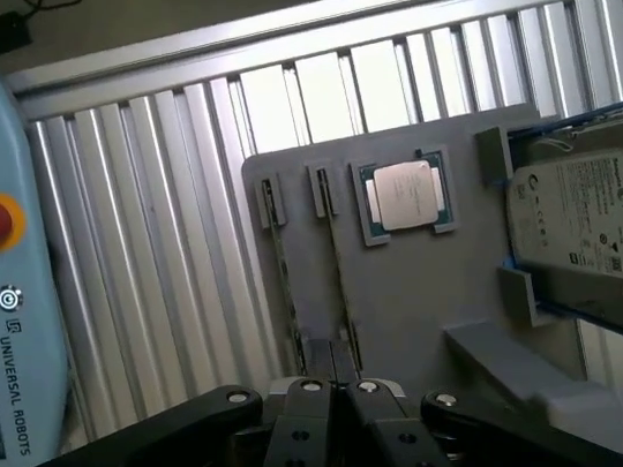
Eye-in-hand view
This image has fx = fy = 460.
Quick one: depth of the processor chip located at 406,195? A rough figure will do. 0.30 m or so.
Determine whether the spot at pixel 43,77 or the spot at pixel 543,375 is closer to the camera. Looks like the spot at pixel 543,375.
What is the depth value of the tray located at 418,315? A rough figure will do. I'd estimate 0.32 m.
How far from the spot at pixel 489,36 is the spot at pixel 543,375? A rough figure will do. It's about 0.23 m.
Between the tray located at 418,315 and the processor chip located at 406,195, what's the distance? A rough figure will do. My estimate is 0.09 m.
